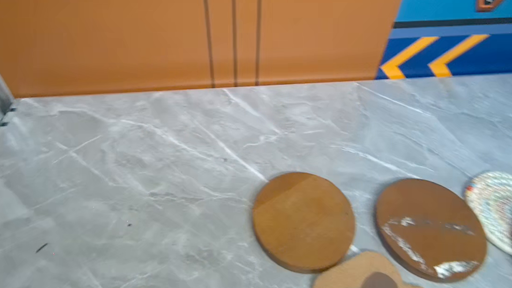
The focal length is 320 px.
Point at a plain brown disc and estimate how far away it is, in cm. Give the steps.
Pixel: (303, 216)
Opposite edges: (266, 184), (340, 258)
Apparent span = √((340 - 266)² + (258 - 184)²) = 105 px
Physical span ≈ 10.6 cm
Depth = focal length × physical span / apparent span = 320 × 10.6 / 105 = 32.3 cm
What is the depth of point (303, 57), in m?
0.501
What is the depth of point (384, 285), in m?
0.298
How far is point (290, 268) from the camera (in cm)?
31.0
